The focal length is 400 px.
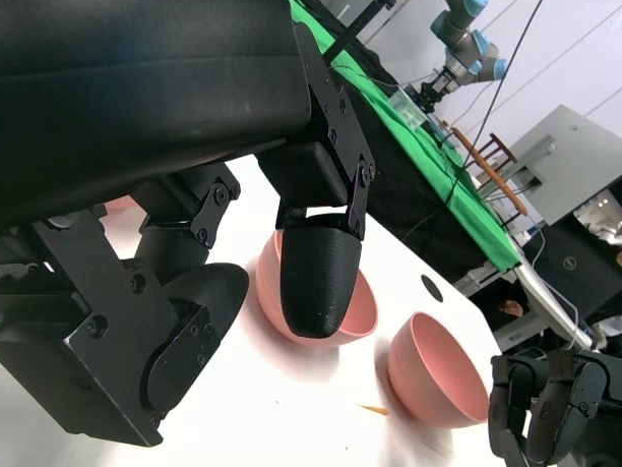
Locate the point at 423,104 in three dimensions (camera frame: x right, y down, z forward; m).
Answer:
(0.395, -0.454, 1.403)

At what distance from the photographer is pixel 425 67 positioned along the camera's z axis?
1.846m

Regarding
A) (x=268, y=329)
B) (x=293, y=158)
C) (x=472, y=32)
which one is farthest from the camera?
(x=472, y=32)

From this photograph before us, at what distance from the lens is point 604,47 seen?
199.3cm

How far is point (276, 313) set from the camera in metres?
0.301

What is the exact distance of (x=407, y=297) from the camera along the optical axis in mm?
586

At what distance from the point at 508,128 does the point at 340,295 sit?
2.426m

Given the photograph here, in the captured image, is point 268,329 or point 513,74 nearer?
point 268,329

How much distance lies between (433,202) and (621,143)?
2.751 ft

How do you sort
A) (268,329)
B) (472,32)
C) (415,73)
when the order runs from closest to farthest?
1. (268,329)
2. (472,32)
3. (415,73)

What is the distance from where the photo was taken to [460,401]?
0.414 m

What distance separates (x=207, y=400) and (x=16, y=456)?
0.319 ft

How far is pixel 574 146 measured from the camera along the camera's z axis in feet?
4.946

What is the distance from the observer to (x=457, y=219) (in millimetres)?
1086

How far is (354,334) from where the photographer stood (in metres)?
0.309

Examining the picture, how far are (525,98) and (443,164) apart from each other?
136.1 cm

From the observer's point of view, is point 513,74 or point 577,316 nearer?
point 577,316

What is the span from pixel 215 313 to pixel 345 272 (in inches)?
1.72

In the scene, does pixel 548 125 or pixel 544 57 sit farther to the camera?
pixel 544 57

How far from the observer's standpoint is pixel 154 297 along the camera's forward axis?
9.3 centimetres

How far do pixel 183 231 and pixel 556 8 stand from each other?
7.950 ft

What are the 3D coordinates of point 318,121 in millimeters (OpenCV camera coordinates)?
(2, -32, 116)

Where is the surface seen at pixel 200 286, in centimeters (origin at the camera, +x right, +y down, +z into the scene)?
(-3.2, 1.5, 11.7)
